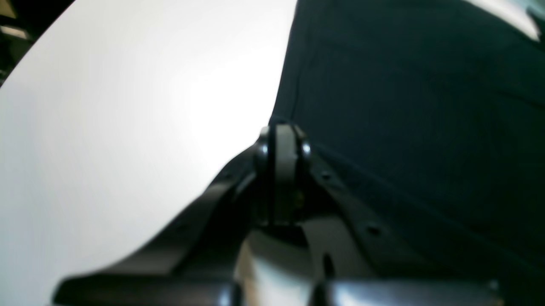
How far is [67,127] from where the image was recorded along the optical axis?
0.198 metres

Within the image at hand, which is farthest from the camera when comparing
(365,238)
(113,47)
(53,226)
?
(113,47)

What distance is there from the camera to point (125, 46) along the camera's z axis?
242 mm

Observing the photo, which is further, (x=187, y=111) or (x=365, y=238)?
(x=187, y=111)

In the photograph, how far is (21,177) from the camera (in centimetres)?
17.7

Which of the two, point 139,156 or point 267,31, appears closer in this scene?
point 139,156

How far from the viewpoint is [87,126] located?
7.89 inches

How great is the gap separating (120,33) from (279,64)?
0.176 meters

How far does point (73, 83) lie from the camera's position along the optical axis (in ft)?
0.712

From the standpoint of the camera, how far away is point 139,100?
217 millimetres

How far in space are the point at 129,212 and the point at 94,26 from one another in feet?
0.710

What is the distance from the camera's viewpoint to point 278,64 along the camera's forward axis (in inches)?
9.95

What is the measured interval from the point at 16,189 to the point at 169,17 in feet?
0.731

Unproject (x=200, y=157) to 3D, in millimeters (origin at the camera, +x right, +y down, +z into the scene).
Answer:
(-66, 2, 200)

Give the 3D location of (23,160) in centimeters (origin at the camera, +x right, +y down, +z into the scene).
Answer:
(-20.4, 0.4, 18.2)

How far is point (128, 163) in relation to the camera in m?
0.191

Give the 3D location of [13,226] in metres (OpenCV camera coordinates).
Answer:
(-0.191, 0.052, 0.163)

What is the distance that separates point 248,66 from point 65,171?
7.39 inches

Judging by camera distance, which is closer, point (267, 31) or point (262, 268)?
point (262, 268)

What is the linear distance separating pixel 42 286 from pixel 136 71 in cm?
19.1

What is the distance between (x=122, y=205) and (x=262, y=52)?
202 millimetres

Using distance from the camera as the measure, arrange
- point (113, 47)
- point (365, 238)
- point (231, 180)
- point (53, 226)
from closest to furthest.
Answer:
point (365, 238) → point (231, 180) → point (53, 226) → point (113, 47)

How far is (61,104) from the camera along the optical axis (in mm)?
206
